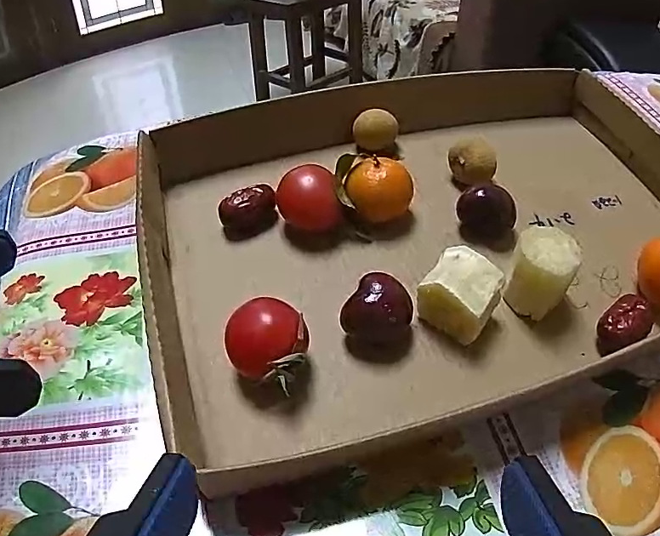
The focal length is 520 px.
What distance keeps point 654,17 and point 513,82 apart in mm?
1389

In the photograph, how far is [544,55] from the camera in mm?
1305

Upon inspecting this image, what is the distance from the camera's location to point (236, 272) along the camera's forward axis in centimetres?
24.8

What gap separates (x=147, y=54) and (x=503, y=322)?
290.9cm

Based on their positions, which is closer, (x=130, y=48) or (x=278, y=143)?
(x=278, y=143)

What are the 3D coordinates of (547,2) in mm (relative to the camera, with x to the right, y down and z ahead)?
(564, -724, 1186)

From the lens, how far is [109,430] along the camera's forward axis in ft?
0.634

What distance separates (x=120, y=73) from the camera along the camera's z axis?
2.483m

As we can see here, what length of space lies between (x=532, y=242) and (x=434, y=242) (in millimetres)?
57

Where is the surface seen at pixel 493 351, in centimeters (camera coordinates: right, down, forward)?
(6.9, 3.4, 21.1)

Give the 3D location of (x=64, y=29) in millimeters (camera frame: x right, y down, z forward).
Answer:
(-1537, -1425, 2550)

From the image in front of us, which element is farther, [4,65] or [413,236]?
[4,65]

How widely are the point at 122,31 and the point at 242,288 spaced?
3.085m

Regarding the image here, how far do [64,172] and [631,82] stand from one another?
0.461 meters

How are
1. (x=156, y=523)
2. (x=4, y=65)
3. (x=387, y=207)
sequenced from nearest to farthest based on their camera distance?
(x=156, y=523)
(x=387, y=207)
(x=4, y=65)

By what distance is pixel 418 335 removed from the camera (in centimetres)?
21.8

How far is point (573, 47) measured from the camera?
1.186m

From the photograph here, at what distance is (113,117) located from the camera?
6.974 feet

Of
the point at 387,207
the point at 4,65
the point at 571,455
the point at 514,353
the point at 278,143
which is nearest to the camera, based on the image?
the point at 571,455

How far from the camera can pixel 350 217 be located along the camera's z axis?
27.0cm

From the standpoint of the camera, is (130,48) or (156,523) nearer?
(156,523)

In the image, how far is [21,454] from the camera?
18.0 cm

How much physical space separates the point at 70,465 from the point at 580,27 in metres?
1.442
